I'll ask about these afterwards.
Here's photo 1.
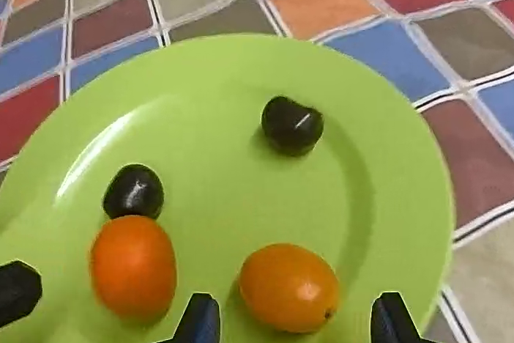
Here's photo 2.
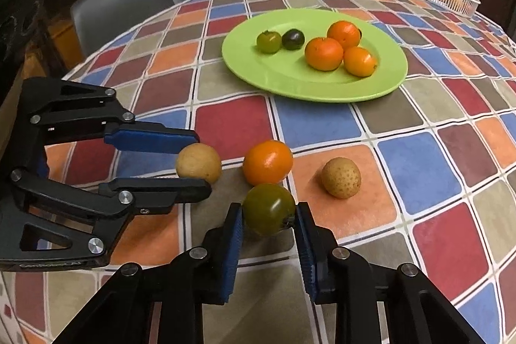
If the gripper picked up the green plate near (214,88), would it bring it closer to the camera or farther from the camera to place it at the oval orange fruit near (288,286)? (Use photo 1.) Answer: closer
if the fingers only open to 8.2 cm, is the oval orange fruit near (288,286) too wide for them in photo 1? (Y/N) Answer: N
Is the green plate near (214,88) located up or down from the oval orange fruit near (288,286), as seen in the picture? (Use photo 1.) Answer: up
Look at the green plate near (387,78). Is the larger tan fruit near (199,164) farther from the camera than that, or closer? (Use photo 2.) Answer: closer
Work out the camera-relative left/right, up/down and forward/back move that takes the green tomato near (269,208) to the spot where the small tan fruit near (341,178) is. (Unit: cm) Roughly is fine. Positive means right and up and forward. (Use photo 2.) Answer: (5, 1, 3)
